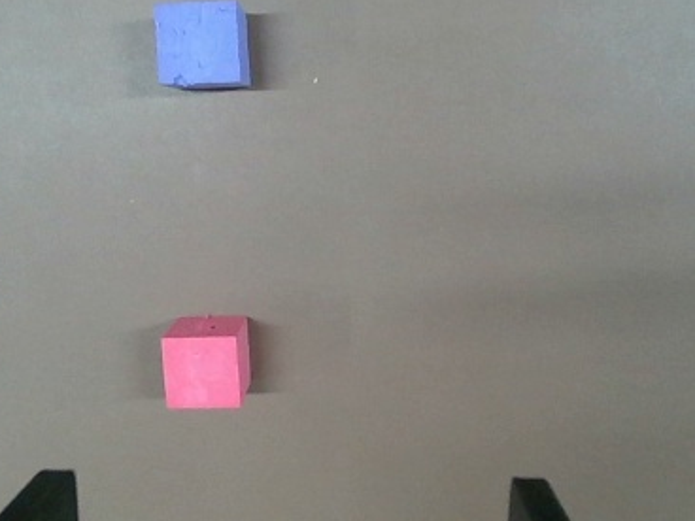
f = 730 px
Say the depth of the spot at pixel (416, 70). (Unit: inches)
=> About 23.3 in
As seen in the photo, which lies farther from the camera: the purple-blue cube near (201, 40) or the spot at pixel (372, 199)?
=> The spot at pixel (372, 199)
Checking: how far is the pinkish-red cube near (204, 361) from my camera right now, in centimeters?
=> About 57.6 cm
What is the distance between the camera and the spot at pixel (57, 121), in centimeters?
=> About 59.8 cm
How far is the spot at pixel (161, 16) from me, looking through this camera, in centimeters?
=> About 52.4 cm
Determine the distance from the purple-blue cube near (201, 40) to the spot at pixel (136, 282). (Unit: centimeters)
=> About 21.6 cm
